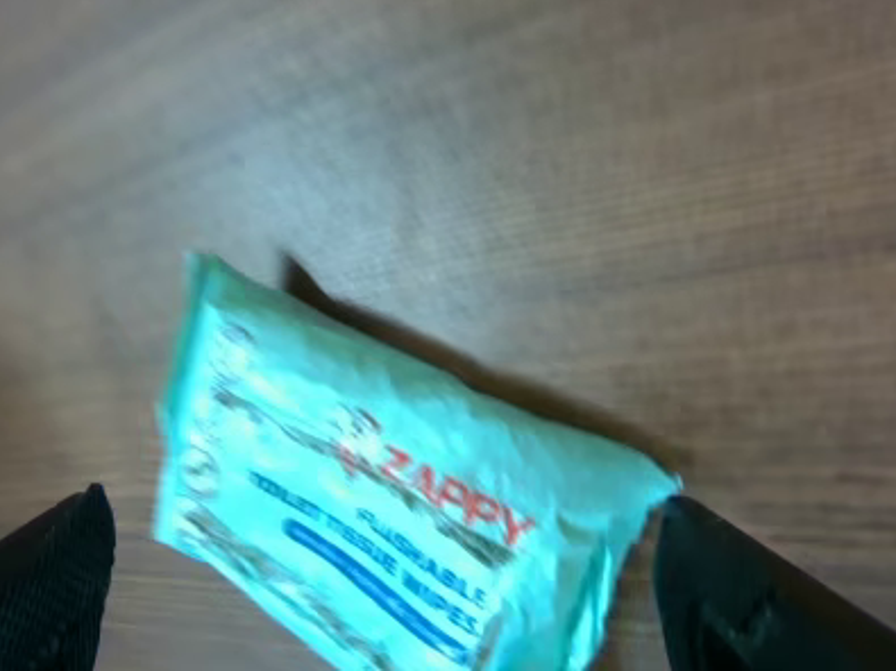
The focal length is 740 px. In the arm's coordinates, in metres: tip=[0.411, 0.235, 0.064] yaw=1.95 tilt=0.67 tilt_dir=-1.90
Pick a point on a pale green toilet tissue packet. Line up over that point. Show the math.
Pale green toilet tissue packet: pixel (423, 520)
Where the gripper would land: (530, 438)
Error right in the picture: about -0.019 m
Error up in the picture: about -0.017 m
Picture right, in the arm's axes = (cos(yaw), sin(yaw)) = (cos(1.95), sin(1.95)) = (-0.370, 0.929)
Picture up, in the arm's axes = (-sin(yaw), cos(yaw)) = (-0.929, -0.370)
Move = error right * picture right + error up * picture up = -0.019 * (-0.370, 0.929) + (-0.017) * (-0.929, -0.370) = (0.023, -0.011) m
Target = tip + move = (0.411, 0.235) + (0.023, -0.011) = (0.434, 0.224) m
Length of the move = sqrt(0.023^2 + (-0.011)^2) = 0.025 m
Lined up already (within 0.02 m)? 0.025 >= 0.02, so no
